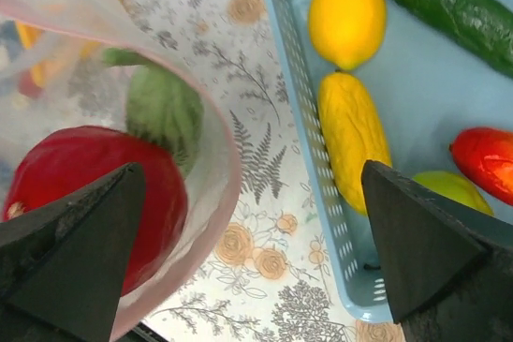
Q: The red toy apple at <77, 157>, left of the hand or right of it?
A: left
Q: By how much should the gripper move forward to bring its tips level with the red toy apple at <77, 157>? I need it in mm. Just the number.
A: 7
